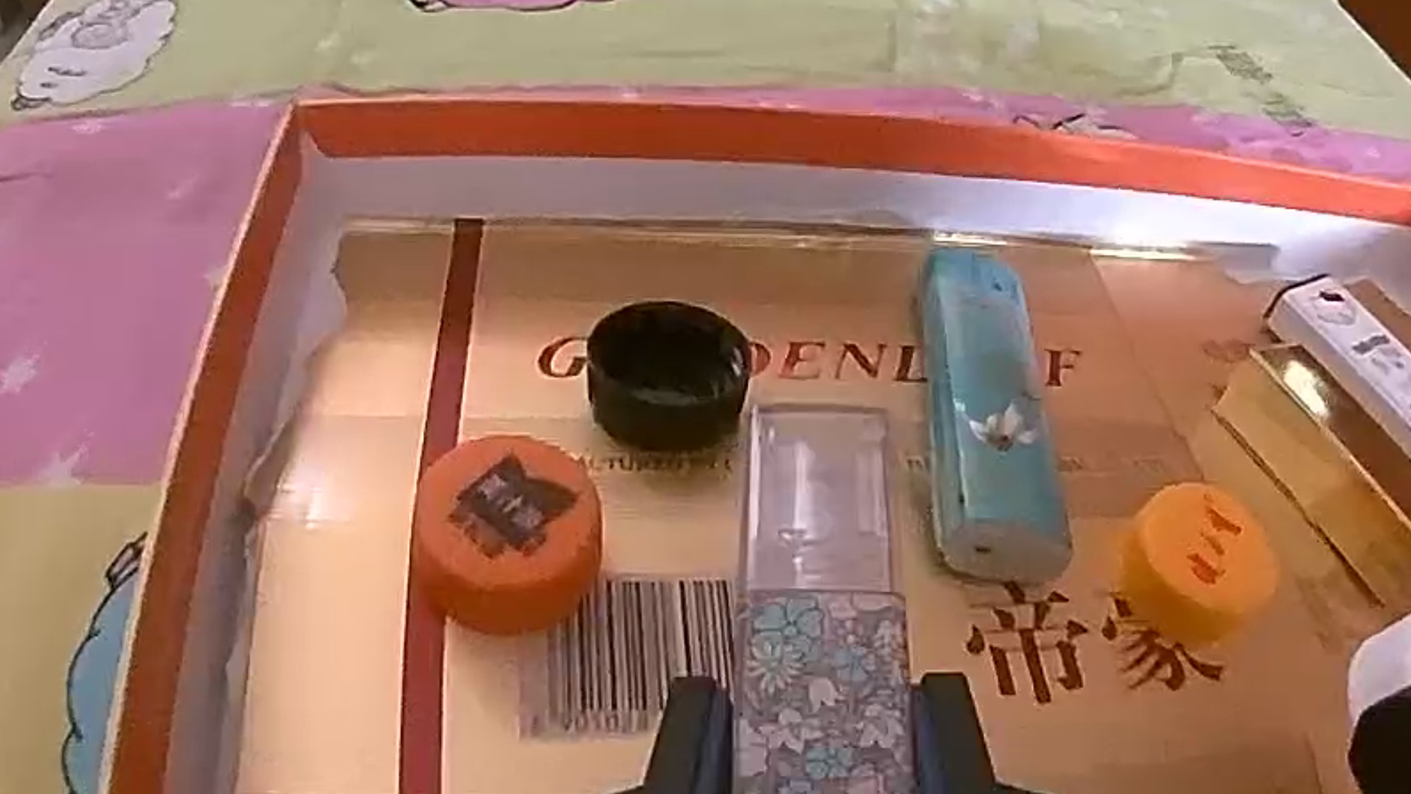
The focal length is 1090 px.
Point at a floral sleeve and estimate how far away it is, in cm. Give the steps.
Location: (826, 747)
Edge pixels: (736, 733), (912, 733)
Size in the image = 912 − 736 = 176 px
True size ≈ 1.9 cm
Depth = focal length × true size / size in the image = 1090 × 1.9 / 176 = 11.8 cm
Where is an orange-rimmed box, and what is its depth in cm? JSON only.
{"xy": [195, 467], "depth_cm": 14.7}
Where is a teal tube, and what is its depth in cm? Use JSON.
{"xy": [986, 426], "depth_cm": 19.6}
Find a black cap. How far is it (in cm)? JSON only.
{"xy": [667, 371], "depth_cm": 19.9}
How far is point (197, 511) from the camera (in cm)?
14.7
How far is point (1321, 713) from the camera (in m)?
0.182
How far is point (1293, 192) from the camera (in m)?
0.259
